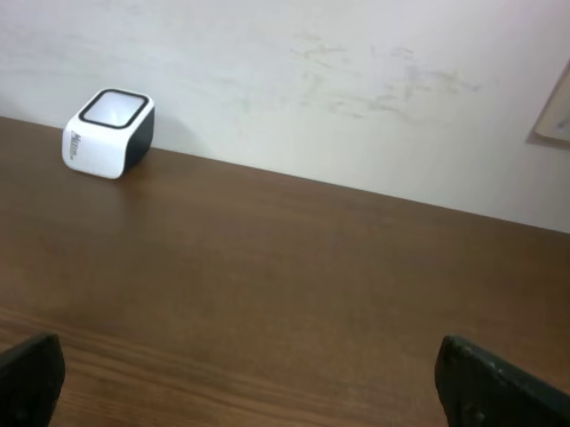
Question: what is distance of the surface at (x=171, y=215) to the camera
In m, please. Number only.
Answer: 0.45

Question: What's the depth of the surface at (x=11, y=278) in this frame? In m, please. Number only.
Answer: 0.31

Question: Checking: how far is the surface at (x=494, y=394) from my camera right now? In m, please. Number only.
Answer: 0.08

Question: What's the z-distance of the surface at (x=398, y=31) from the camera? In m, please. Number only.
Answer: 0.52

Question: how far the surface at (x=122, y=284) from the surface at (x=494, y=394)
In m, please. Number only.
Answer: 0.32

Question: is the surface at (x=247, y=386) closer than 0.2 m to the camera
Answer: no

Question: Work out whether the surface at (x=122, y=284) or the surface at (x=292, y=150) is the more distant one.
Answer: surface at (x=292, y=150)

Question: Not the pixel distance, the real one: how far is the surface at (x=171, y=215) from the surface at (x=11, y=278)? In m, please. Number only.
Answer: 0.18

